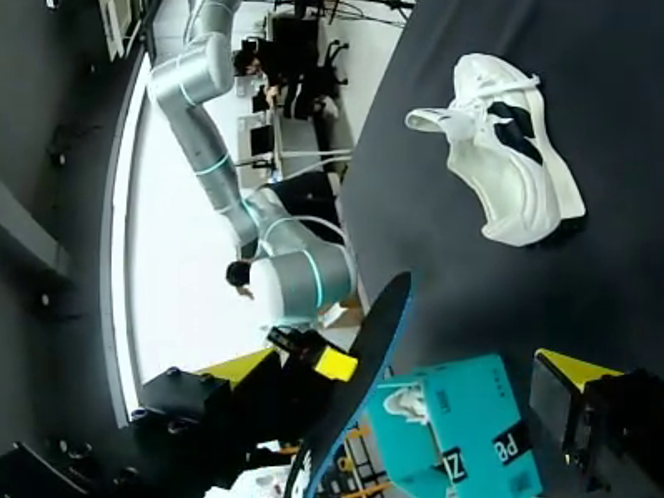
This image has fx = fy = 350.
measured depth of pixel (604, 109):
10.6 inches
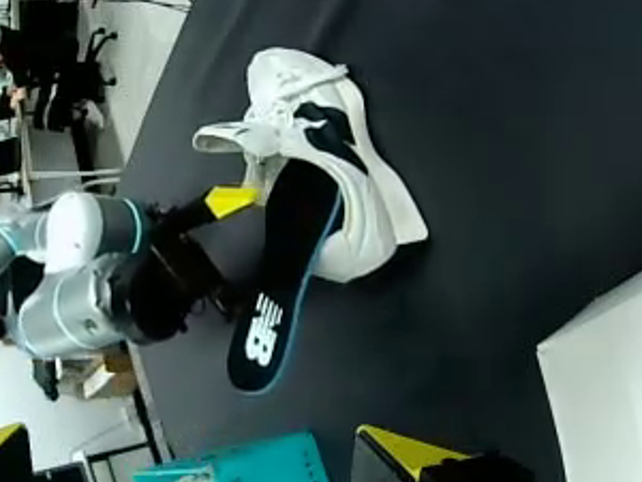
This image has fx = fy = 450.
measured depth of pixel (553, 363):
8.4 inches
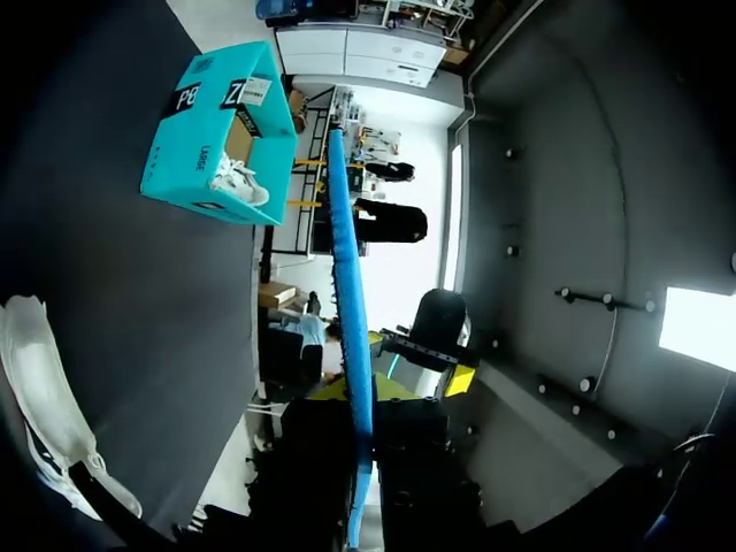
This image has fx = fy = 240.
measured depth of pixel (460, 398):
124.5 inches
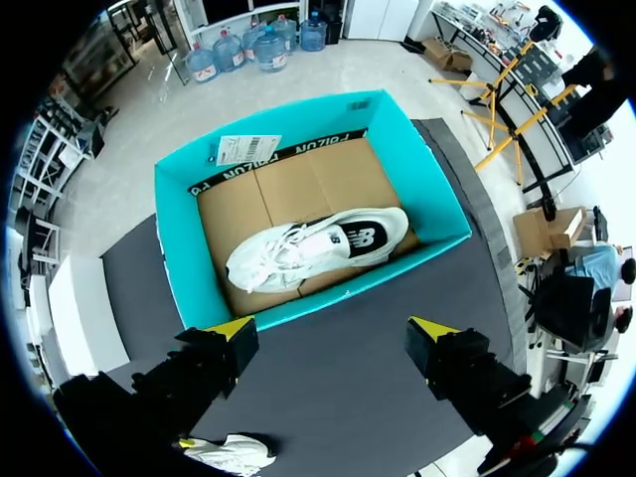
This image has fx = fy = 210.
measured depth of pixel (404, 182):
14.2 inches
